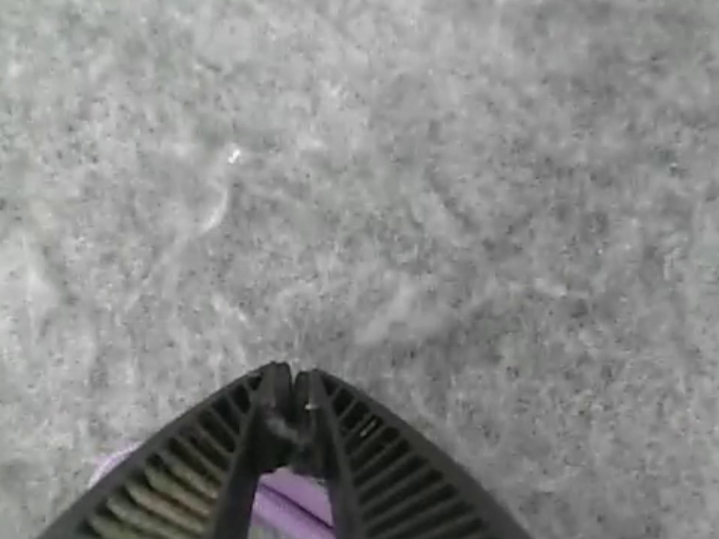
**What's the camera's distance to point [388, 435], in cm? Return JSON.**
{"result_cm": 11.1}

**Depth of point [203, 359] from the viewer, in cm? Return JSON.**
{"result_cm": 13.6}

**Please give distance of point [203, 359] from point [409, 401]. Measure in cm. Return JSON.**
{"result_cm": 4.2}

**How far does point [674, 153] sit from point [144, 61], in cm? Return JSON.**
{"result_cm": 11.2}

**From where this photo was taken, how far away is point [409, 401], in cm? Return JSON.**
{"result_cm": 13.6}

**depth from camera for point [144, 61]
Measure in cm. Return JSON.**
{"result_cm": 14.4}

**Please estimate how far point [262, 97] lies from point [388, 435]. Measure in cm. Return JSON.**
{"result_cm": 7.5}

